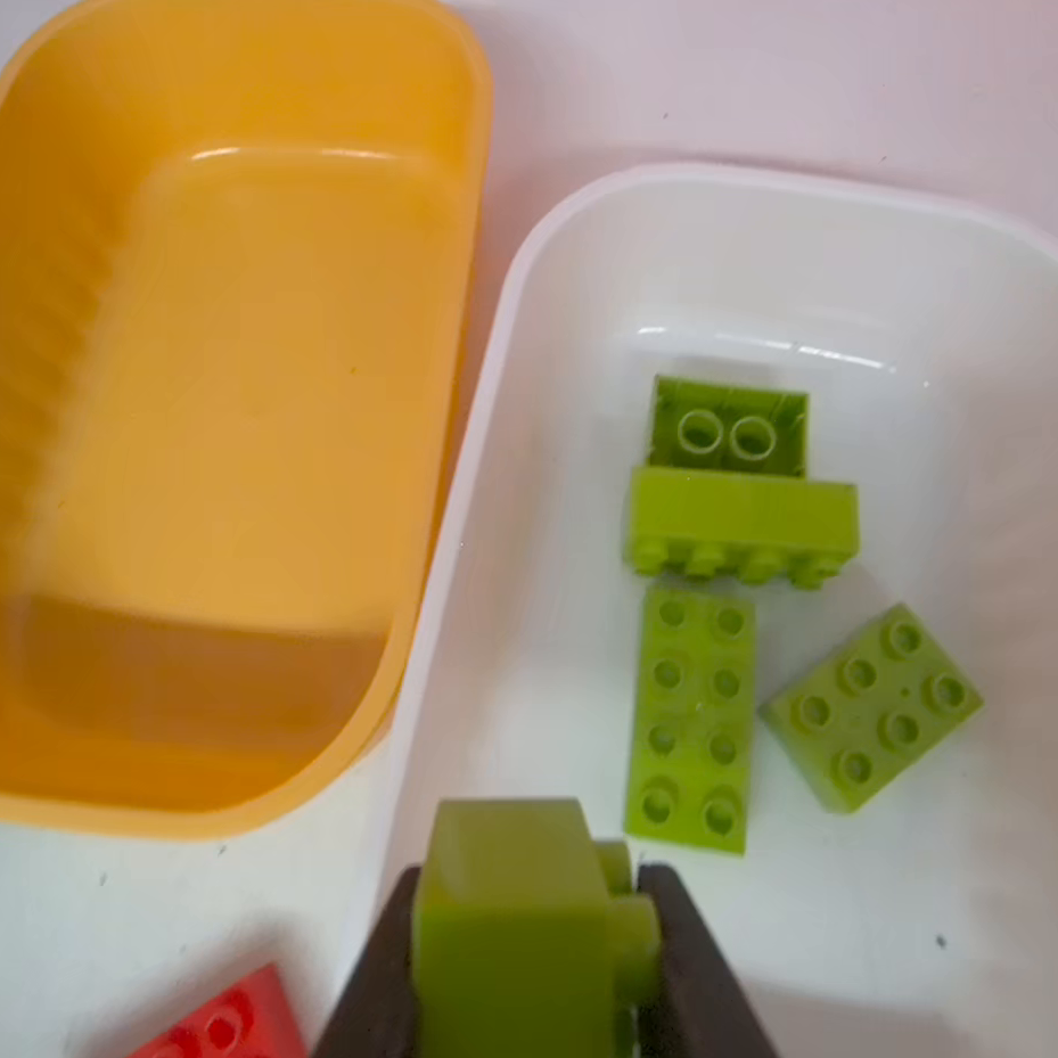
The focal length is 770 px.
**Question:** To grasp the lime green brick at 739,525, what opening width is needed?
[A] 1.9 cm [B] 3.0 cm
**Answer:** [B]

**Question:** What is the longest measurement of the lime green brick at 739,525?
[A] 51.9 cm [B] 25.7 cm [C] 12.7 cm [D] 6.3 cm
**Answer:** [D]

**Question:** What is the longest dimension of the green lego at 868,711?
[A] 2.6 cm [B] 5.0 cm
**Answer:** [B]

